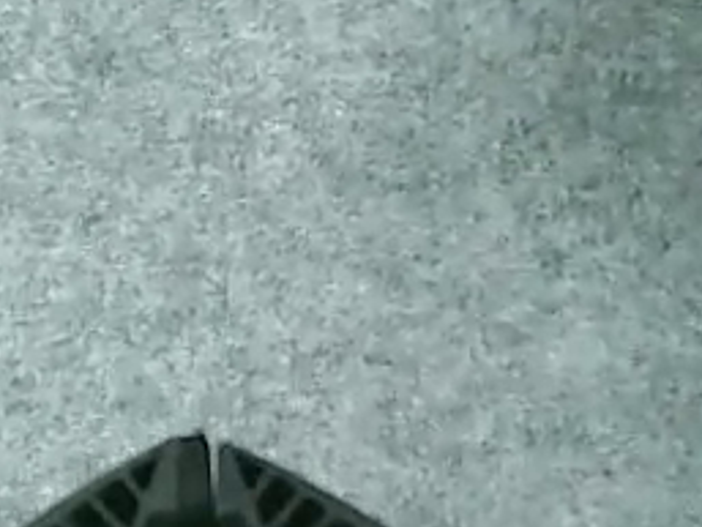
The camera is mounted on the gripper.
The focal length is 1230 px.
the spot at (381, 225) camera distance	10.7 inches
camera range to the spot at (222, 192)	10.9 inches
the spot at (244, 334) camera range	10.8 inches
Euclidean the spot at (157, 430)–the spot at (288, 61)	3.5 inches
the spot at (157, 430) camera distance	10.8 inches
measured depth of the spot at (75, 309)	11.0 inches
